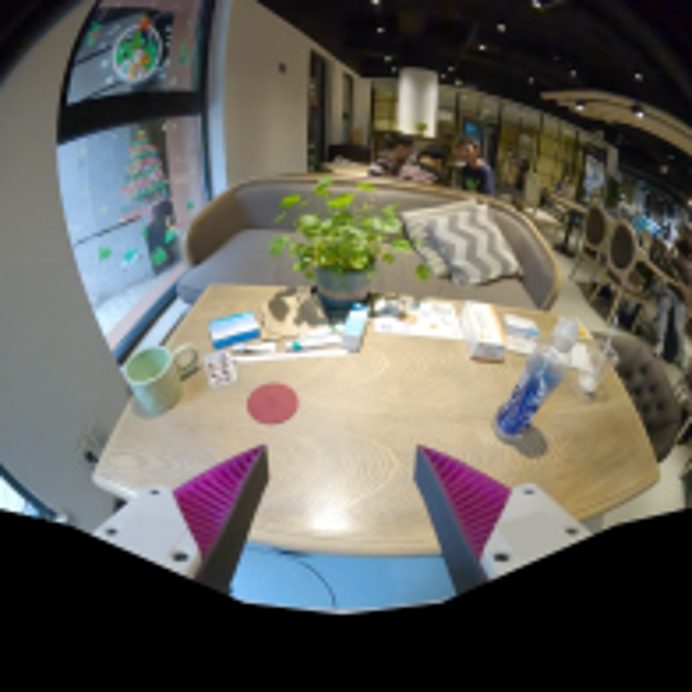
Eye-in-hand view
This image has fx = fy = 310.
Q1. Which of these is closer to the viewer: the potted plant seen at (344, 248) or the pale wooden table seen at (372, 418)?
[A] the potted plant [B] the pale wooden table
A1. B

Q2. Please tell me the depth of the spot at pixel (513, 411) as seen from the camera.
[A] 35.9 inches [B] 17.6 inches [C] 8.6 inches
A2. B

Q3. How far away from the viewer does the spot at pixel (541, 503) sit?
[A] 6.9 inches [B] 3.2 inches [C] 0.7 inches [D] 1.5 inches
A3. B

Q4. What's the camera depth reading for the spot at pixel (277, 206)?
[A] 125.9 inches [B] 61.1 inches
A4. B

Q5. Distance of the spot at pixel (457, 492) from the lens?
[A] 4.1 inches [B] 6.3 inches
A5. A

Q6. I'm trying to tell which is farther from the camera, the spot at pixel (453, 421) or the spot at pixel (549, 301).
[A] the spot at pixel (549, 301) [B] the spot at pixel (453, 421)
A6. A

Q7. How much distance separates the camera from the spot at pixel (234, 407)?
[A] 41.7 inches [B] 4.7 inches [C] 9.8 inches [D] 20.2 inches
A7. D

